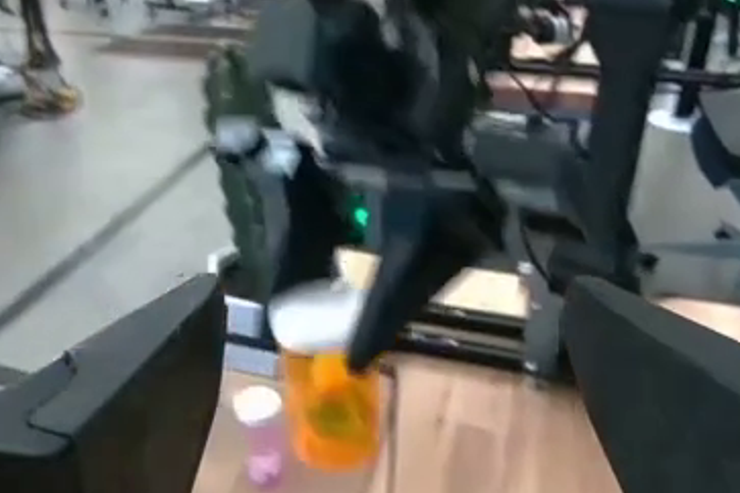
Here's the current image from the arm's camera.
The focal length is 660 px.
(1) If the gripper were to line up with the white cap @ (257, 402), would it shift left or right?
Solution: left
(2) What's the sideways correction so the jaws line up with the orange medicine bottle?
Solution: left 18 millimetres
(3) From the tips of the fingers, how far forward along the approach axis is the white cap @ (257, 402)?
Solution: 233 millimetres
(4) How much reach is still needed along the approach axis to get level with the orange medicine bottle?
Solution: 109 millimetres
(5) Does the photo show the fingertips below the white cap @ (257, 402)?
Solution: no
